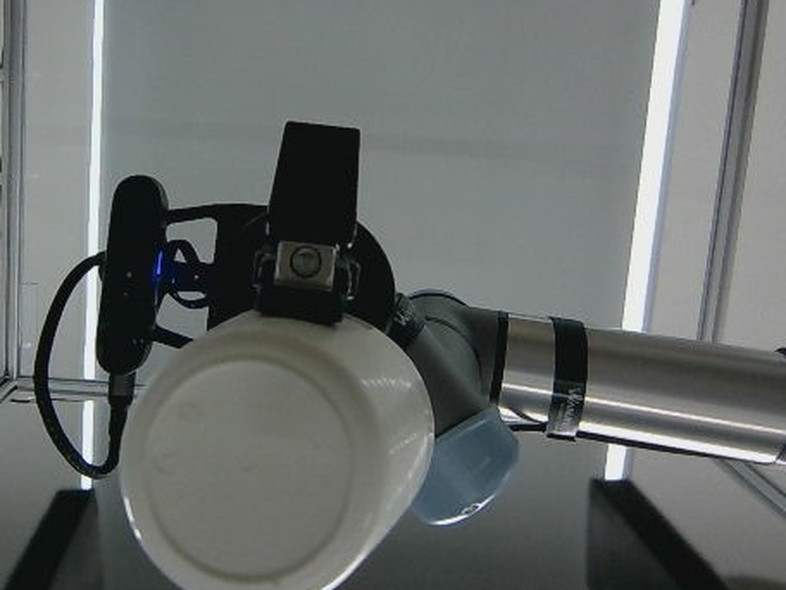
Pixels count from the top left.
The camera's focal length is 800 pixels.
> How much space is there between your fingertips and the pale cream IKEA cup?
2.1cm
